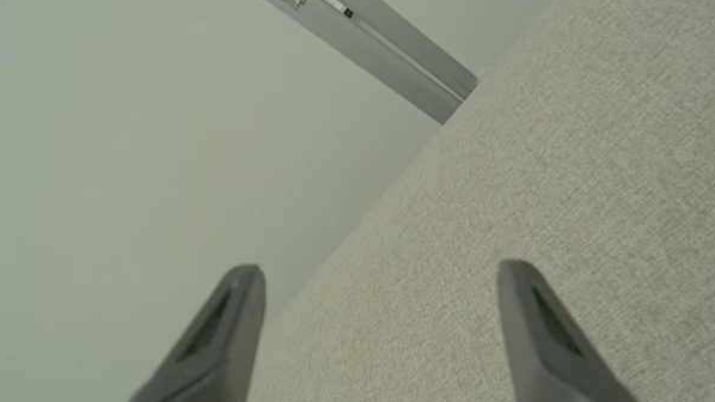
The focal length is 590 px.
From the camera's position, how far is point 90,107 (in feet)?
2.42

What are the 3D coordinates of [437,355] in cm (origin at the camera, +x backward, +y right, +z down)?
(-28.8, 3.9, 7.7)

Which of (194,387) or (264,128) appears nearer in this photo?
(194,387)

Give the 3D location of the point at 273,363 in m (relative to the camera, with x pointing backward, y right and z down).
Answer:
(-0.476, -0.069, 0.133)

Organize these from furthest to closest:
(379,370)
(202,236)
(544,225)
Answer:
(202,236) > (379,370) > (544,225)

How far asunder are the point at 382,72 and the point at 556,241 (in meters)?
0.50

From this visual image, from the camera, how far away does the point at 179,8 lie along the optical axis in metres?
0.68

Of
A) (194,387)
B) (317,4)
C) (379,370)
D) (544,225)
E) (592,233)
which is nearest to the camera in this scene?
(194,387)

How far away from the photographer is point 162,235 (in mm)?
841

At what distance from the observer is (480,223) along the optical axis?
32.0 centimetres

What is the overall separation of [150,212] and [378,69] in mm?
371

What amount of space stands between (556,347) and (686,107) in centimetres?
19.8

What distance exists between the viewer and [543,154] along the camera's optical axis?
0.998ft

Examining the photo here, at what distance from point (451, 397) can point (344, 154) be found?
1.786 feet

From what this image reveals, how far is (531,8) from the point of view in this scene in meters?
0.69

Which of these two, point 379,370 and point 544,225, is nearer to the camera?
point 544,225

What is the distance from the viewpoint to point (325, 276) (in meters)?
0.49

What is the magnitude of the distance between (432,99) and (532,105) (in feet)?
1.36

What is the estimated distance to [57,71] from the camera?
2.336 feet

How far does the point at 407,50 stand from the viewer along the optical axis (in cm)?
72.1

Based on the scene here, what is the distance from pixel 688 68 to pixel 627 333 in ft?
0.40

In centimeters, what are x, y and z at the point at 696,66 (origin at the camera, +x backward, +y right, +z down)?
(-24.9, 14.2, -5.6)

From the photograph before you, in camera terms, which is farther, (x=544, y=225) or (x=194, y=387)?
(x=544, y=225)
